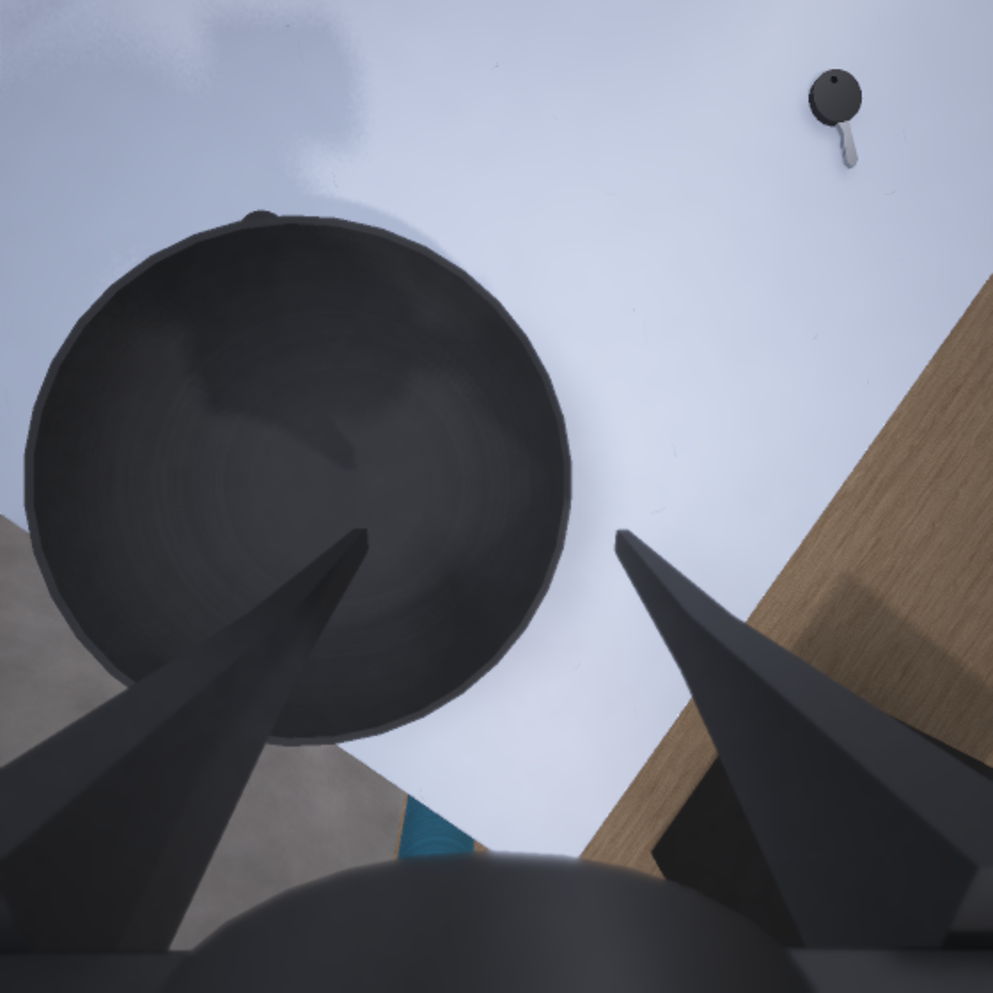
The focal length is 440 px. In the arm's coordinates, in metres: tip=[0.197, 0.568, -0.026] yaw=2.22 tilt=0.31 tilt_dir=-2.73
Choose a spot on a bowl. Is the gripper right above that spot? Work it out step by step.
Bowl: pixel (293, 447)
Where the gripper would land: (485, 530)
Offset right in the picture ≈ -0.090 m
Offset up in the picture ≈ 0.038 m
Picture right, in the arm's axes = (cos(yaw), sin(yaw)) = (cos(2.22), sin(2.22)) = (-0.605, 0.797)
Picture up, in the arm's axes = (-sin(yaw), cos(yaw)) = (-0.797, -0.605)
Move = offset right × picture right + offset up × picture up = -0.090 × (-0.605, 0.797) + 0.038 × (-0.797, -0.605) = (0.024, -0.095) m
Target = tip + move = (0.197, 0.568) + (0.024, -0.095) = (0.221, 0.473) m
Length of the move = √(0.024² + (-0.095)²) = 0.098 m
Lined up (within 0.02 m)? 0.098 ≥ 0.02, so no
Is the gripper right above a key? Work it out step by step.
Key: pixel (837, 107)
Where the gripper would land: (485, 530)
Offset right in the picture ≈ 0.184 m
Offset up in the picture ≈ 0.221 m
Picture right, in the arm's axes = (cos(yaw), sin(yaw)) = (cos(2.22), sin(2.22)) = (-0.605, 0.797)
Picture up, in the arm's axes = (-sin(yaw), cos(yaw)) = (-0.797, -0.605)
Move = offset right × picture right + offset up × picture up = 0.184 × (-0.605, 0.797) + 0.221 × (-0.797, -0.605) = (-0.287, 0.013) m
Target = tip + move = (0.197, 0.568) + (-0.287, 0.013) = (-0.090, 0.581) m
Length of the move = √((-0.287)² + 0.013²) = 0.287 m
Lined up (within 0.02 m)? 0.287 ≥ 0.02, so no
